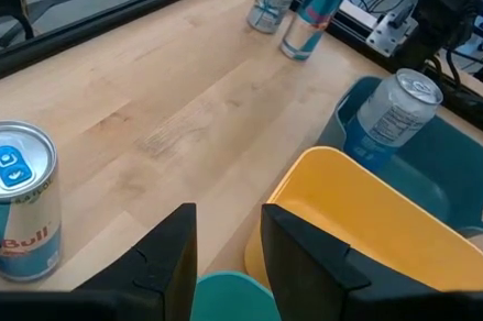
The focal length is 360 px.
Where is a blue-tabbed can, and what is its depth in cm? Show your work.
Position in the image: (316, 12)
Opposite edges: (299, 7), (326, 23)
Span in pixels = sqrt((326 - 299)**2 + (23 - 7)**2) = 31 px
True span ~ 4.7 cm
Depth = focal length * true span / span in pixels = 360 * 4.7 / 31 = 54.6 cm
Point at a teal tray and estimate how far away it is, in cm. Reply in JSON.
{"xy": [443, 170], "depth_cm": 45.8}
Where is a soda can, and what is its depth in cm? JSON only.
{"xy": [3, 155], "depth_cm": 19.1}
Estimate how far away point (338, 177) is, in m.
0.358
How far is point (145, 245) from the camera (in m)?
0.076
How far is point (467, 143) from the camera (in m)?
0.430
